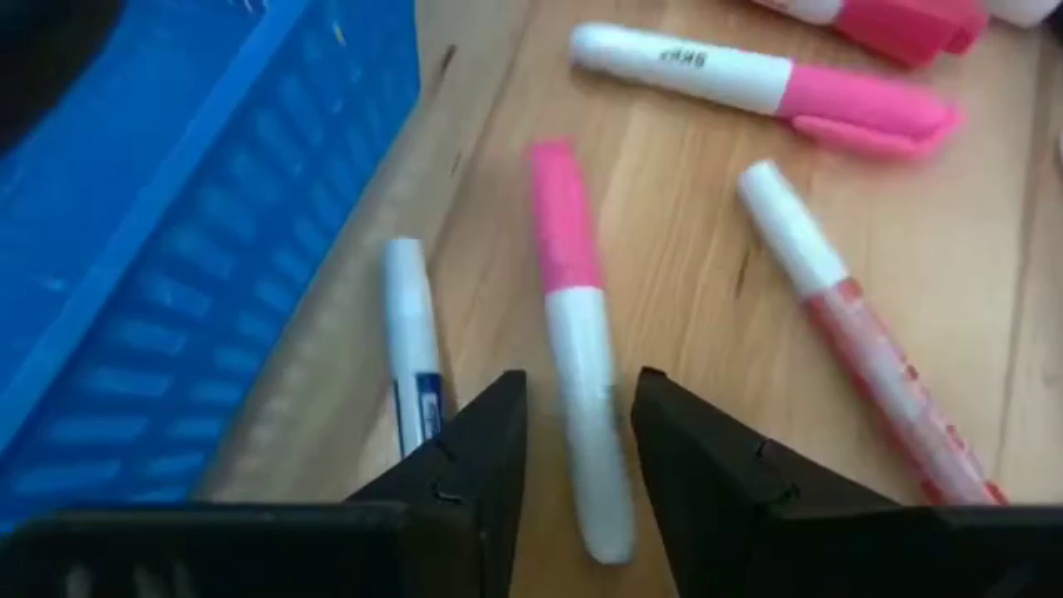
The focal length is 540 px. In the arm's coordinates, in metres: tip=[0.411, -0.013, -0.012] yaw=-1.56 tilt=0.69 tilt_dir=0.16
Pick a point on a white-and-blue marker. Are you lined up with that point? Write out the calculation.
White-and-blue marker: at (409, 339)
Spot straight below the gripper: (584, 397)
Offset right in the picture ≈ -0.034 m
Offset up in the picture ≈ 0.010 m
Picture right, in the arm's axes = (cos(yaw), sin(yaw)) = (cos(-1.56), sin(-1.56)) = (0.011, -1.000)
Picture up, in the arm's axes = (-sin(yaw), cos(yaw)) = (1.000, 0.011)
Move = offset right × picture right + offset up × picture up = -0.034 × (0.011, -1.000) + 0.010 × (1.000, 0.011) = (0.010, 0.034) m
New position = tip + move = (0.411, -0.013) + (0.010, 0.034) = (0.421, 0.021) m
Length of the move = √(0.010² + 0.034²) = 0.035 m
Lined up (within 0.02 m)? 0.035 ≥ 0.02, so no
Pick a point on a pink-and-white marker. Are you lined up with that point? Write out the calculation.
Pink-and-white marker: at (570, 316)
Spot straight below the gripper: (584, 397)
Offset right in the picture ≈ -0.002 m
Offset up in the picture ≈ 0.013 m
Picture right, in the arm's axes = (cos(yaw), sin(yaw)) = (cos(-1.56), sin(-1.56)) = (0.011, -1.000)
Picture up, in the arm's axes = (-sin(yaw), cos(yaw)) = (1.000, 0.011)
Move = offset right × picture right + offset up × picture up = -0.002 × (0.011, -1.000) + 0.013 × (1.000, 0.011) = (0.013, 0.002) m
New position = tip + move = (0.411, -0.013) + (0.013, 0.002) = (0.424, -0.011) m
Length of the move = √(0.013² + 0.002²) = 0.013 m
Lined up (within 0.02 m)? 0.013 < 0.02, so yes
